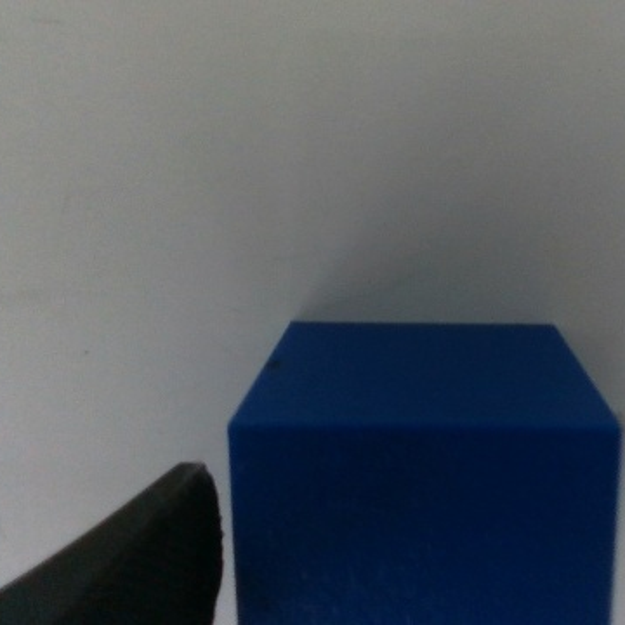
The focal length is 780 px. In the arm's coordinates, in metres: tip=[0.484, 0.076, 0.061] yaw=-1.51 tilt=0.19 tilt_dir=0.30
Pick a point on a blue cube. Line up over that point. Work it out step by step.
Blue cube: pixel (422, 467)
Spot straight below the gripper: (462, 520)
Offset right in the image ≈ -0.005 m
Offset up in the image ≈ 0.011 m
Image right, in the arm's axes = (cos(yaw), sin(yaw)) = (cos(-1.51), sin(-1.51)) = (0.061, -0.998)
Image up, in the arm's axes = (-sin(yaw), cos(yaw)) = (0.998, 0.061)
Move = offset right × image right + offset up × image up = -0.005 × (0.061, -0.998) + 0.011 × (0.998, 0.061) = (0.011, 0.006) m
Goal = tip + move = (0.484, 0.076) + (0.011, 0.006) = (0.495, 0.082) m
Distance to move = √(0.011² + 0.006²) = 0.013 m
Lined up before moving (within 0.02 m)? 0.013 < 0.02, so yes
